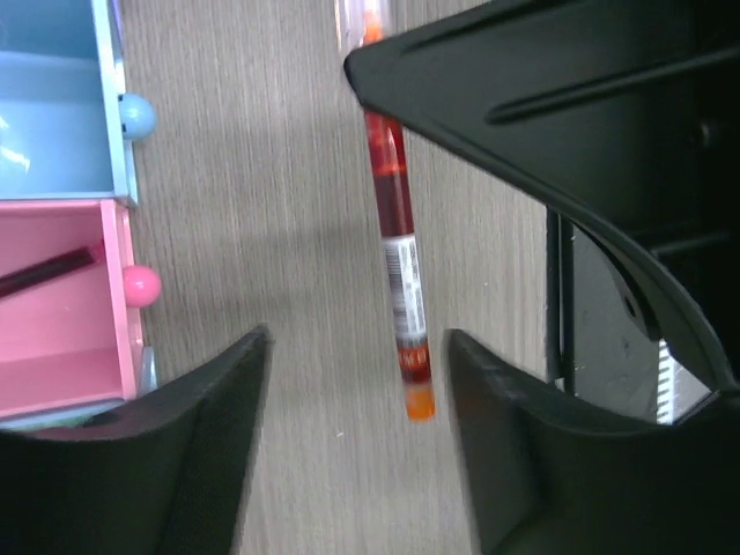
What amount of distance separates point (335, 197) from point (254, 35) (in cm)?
9.7

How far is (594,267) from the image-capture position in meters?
0.366

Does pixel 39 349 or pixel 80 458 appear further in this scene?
pixel 39 349

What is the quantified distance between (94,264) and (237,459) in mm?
158

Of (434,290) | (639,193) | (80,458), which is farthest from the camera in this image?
(434,290)

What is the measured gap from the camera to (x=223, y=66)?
240 mm

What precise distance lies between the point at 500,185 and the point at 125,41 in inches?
9.48

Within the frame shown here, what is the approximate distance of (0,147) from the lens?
0.204 m

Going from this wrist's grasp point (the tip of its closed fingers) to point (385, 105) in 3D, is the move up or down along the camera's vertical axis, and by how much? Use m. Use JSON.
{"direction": "up", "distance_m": 0.061}

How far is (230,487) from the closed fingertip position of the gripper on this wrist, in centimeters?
6.0

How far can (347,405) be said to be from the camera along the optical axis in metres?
0.290

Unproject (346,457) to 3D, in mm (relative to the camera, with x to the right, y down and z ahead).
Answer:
(-16, 115, 293)

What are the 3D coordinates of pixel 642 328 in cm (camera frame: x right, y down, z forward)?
(8.2, 1.5, 13.7)

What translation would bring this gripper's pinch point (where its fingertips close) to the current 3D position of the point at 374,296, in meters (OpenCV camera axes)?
(0.005, -0.008, 0.141)

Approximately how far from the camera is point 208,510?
0.301 ft

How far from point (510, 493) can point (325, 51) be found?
25.1 cm

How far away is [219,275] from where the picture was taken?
24.9 centimetres

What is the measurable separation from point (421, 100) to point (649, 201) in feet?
0.196

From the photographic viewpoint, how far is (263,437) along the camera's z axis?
0.882ft

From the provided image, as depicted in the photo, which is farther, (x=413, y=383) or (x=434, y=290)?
(x=434, y=290)

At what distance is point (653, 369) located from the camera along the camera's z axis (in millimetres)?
410

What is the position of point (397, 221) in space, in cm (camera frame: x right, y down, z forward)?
(0.7, -1.6, 12.3)

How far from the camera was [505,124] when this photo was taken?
10.8 centimetres

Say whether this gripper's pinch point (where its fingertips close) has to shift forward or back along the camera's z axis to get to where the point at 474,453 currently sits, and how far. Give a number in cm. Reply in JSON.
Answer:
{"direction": "back", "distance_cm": 3.4}

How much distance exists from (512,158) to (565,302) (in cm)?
28.3

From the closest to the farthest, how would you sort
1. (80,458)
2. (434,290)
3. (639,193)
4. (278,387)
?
(80,458) → (639,193) → (278,387) → (434,290)

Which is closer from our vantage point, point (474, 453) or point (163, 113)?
point (474, 453)
